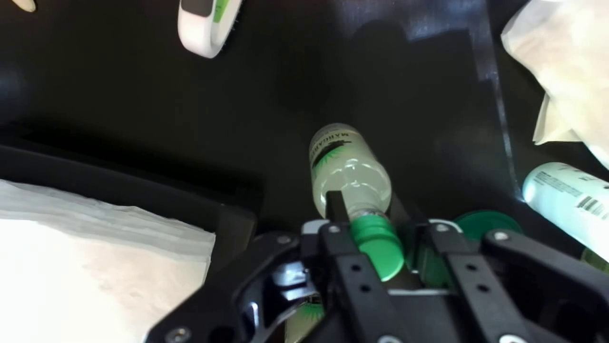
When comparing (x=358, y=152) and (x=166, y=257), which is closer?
(x=358, y=152)

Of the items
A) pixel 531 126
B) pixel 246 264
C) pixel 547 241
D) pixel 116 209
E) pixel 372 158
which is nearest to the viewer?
pixel 246 264

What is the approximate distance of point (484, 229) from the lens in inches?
13.04

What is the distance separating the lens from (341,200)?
15.5 centimetres

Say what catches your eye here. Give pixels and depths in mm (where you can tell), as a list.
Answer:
- clear glass bottle [350,164]
- white paper-like block [95,271]: 242 mm
- mint-green bottle [568,205]: 267 mm
- black counter [266,90]: 284 mm

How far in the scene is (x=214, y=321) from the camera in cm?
8.4

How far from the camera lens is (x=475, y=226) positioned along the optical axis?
330 mm

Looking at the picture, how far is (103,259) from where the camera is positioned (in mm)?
240

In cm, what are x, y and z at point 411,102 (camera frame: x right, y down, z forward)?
(8.7, -5.9, 29.1)

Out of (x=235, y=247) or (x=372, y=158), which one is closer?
(x=372, y=158)

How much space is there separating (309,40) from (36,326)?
29.2 centimetres

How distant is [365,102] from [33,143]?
262 mm

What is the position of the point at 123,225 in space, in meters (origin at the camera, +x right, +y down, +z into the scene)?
(-0.134, 0.037, 0.255)

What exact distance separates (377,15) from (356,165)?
13.4 centimetres

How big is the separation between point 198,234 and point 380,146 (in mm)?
167

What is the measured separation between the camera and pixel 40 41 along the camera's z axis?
267 millimetres

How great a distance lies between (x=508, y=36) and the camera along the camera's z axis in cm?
26.7

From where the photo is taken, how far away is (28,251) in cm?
23.3
